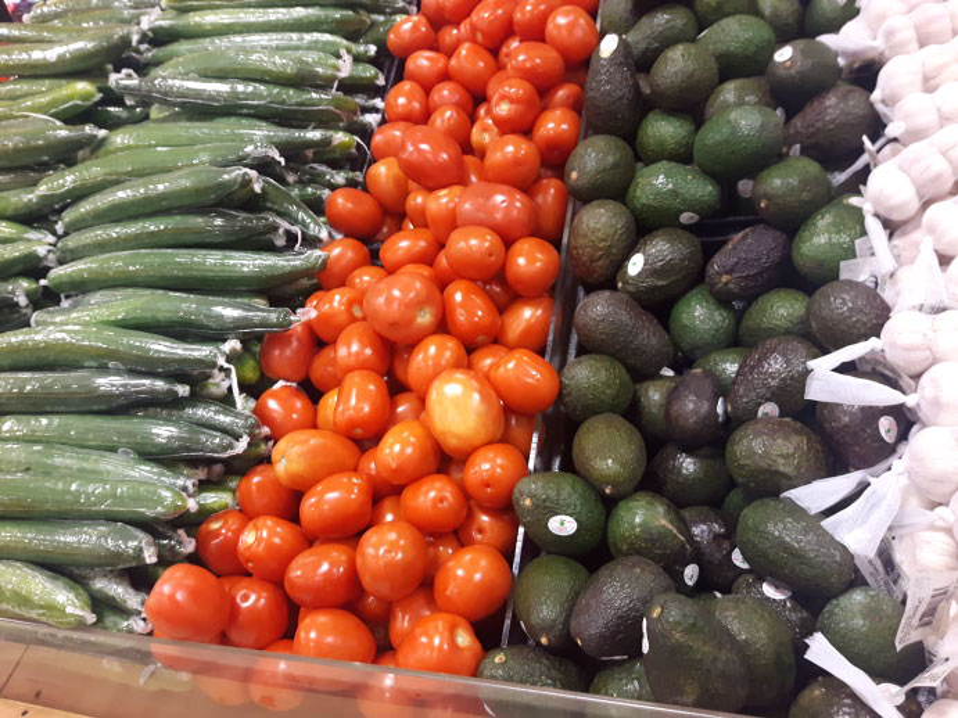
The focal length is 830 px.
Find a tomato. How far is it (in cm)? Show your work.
Location: (463, 412)
Endpoints: (448, 369), (474, 449)
Span in pixels = sqrt((474 - 448)^2 + (449 - 369)^2) = 84 px
Real span: about 7.7 cm
Depth = focal length * real span / span in pixels = 830 * 7.7 / 84 = 76.1 cm
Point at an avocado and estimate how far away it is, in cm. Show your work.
Location: (793, 548)
Endpoints: (742, 513), (847, 585)
Span in pixels = sqrt((847 - 742)^2 + (585 - 513)^2) = 127 px
Real span: about 9.4 cm
Depth = focal length * real span / span in pixels = 830 * 9.4 / 127 = 61.4 cm
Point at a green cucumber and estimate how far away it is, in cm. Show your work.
Location: (168, 232)
Endpoints: (57, 246), (282, 223)
Span in pixels = sqrt((282 - 57)^2 + (246 - 223)^2) = 226 px
Real span: about 24.3 cm
Depth = focal length * real span / span in pixels = 830 * 24.3 / 226 = 89.2 cm
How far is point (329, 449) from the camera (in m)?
0.787
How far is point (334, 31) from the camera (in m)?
1.109
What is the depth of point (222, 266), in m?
0.879
